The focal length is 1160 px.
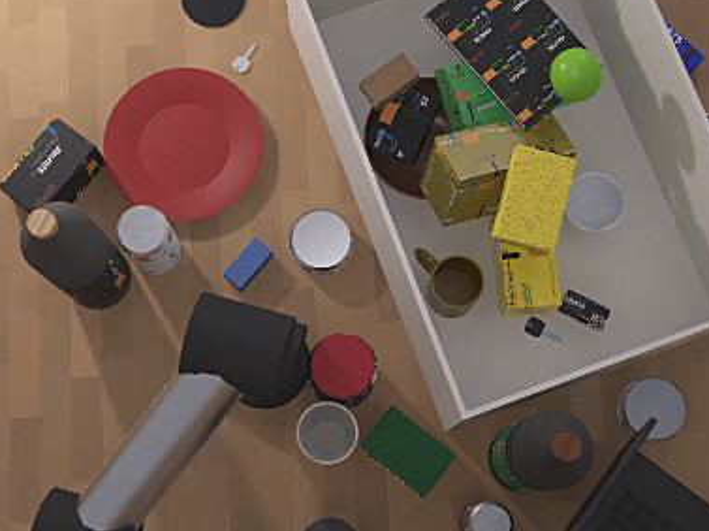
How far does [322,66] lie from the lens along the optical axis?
1.42 m

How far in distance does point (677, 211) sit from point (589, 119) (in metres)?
0.17

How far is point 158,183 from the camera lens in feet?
5.19

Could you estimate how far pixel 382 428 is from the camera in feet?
4.89

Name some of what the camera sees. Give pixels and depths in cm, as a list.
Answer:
- can (320, 241): 153.6 cm
- box (53, 168): 151.0 cm

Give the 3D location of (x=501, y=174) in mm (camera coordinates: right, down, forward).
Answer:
(178, -111, 1419)

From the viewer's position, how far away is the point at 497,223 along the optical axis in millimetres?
1393

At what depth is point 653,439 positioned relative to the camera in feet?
4.89

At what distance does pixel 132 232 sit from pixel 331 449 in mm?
379

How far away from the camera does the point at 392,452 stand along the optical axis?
58.42 inches

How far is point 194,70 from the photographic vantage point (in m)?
1.60

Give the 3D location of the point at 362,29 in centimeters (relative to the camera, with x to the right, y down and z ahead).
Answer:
(1.0, -33.0, 163.2)

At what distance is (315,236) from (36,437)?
1.479 ft

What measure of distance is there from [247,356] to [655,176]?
0.71 m

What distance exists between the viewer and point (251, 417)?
1.52 meters
